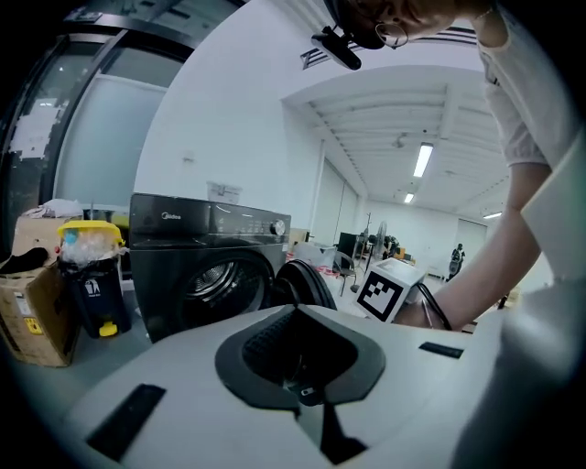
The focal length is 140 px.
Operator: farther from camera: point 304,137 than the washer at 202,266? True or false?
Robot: true
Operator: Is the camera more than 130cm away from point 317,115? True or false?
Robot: true
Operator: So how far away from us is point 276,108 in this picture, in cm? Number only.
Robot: 132.6
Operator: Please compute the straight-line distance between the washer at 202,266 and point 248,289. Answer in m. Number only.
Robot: 0.328
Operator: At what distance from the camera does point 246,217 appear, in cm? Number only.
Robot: 45.2
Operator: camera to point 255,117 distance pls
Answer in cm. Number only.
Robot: 117.1
